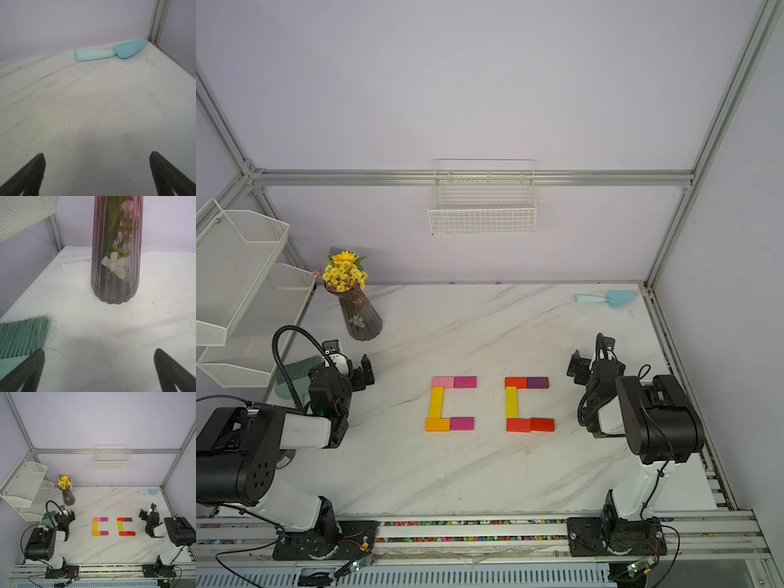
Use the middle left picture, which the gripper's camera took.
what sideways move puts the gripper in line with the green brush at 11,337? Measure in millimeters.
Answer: 152 millimeters to the left
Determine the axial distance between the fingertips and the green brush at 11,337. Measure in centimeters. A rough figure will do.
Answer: about 7 centimeters
